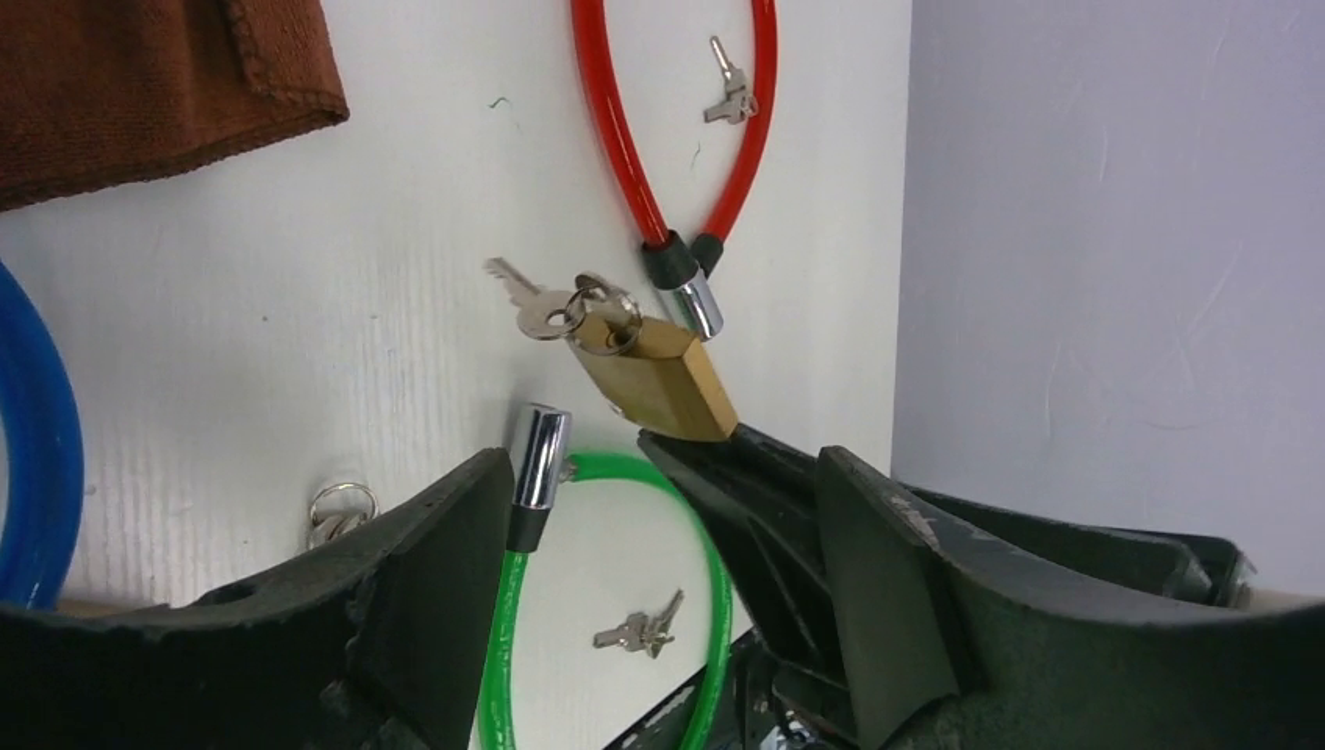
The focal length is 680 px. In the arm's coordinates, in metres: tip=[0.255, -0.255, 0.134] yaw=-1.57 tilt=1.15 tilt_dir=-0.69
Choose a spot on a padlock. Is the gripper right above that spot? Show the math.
Padlock: pixel (664, 383)
Going straight down, the gripper lands at: (353, 414)
Error right in the picture ≈ 0.003 m
Error up in the picture ≈ 0.017 m
Picture right, in the arm's axes = (cos(yaw), sin(yaw)) = (cos(-1.57), sin(-1.57)) = (0.001, -1.000)
Picture up, in the arm's axes = (-sin(yaw), cos(yaw)) = (1.000, 0.001)
Move = error right · picture right + error up · picture up = 0.003 · (0.001, -1.000) + 0.017 · (1.000, 0.001) = (0.017, -0.003) m
Target = tip + move = (0.255, -0.255) + (0.017, -0.003) = (0.272, -0.258) m
Distance to move = √(0.017² + (-0.003)²) = 0.017 m
Lined up (within 0.02 m)? 0.017 < 0.02, so yes
